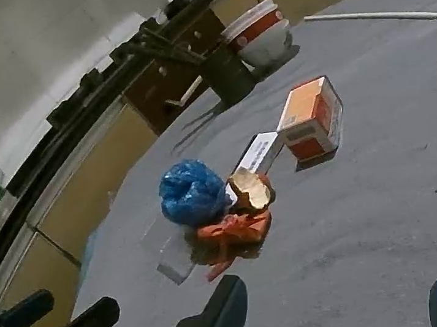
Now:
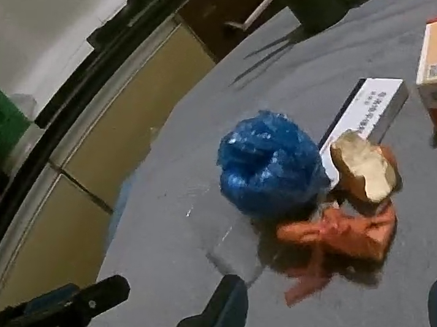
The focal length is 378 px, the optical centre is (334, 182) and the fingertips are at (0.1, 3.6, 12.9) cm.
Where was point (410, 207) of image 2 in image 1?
[279, 209]
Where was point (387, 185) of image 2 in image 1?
[267, 199]
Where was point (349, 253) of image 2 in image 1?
[241, 238]
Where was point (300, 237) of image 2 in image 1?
[211, 234]
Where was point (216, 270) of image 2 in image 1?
[164, 276]
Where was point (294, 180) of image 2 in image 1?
[206, 199]
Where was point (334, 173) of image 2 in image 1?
[233, 196]
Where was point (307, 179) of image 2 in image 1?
[214, 198]
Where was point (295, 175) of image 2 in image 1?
[206, 196]
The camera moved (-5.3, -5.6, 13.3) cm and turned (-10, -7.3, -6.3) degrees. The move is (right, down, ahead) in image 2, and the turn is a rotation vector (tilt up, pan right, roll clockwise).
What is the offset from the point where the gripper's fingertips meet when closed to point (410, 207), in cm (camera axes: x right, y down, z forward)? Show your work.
Match in image 1: (279, 209)
Lens distortion: small
With the camera's turn undone = (279, 209) rotated by (10, 7.3, 6.3) degrees = (328, 139)
Shift in x = 328 − 410 = -82 px
Pixels from centre = 328 − 334 = -6 px
Depth = (focal length × move right − pixels from centre × move ahead) / shift = (378 × (-5.3) − (-6) × 13.3) / (-82) = (-2003.4 − (-79.8)) / (-82) = -1923.6 / (-82) = 23.5 cm
Right of the camera = (x − centre x) × depth / focal length = (410 − 334) × 23.5 / 378 = 4.7 cm
Down from the camera = (y − centre y) × depth / focal length = (207 − 182) × 23.5 / 378 = 1.6 cm
Offset = (right, down, depth) − fingertips = (4.7, 1.6, 23.5) − (0.1, 3.6, 12.9) = (4.6, -2.0, 10.6) cm
Between the fingers? no
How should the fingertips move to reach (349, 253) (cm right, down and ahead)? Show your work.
Match in image 1: (241, 238)
Lens distortion: small
With the camera's turn undone = (241, 238) rotated by (10, 7.3, 6.3) degrees = (290, 164)
Shift in y = 164 − 253 = -89 px
Pixels from centre = 164 − 182 = -18 px
Depth = (focal length × move down − pixels from centre × move ahead) / shift = (378 × (-5.6) − (-18) × 13.3) / (-89) = (-2116.8 − (-239.4)) / (-89) = -1877.4 / (-89) = 21.1 cm
Right of the camera = (x − centre x) × depth / focal length = (349 − 334) × 21.1 / 378 = 0.8 cm
Down from the camera = (y − centre y) × depth / focal length = (253 − 182) × 21.1 / 378 = 4.0 cm
Offset = (right, down, depth) − fingertips = (0.8, 4.0, 21.1) − (0.1, 3.6, 12.9) = (0.7, 0.4, 8.2) cm
Between the fingers? no
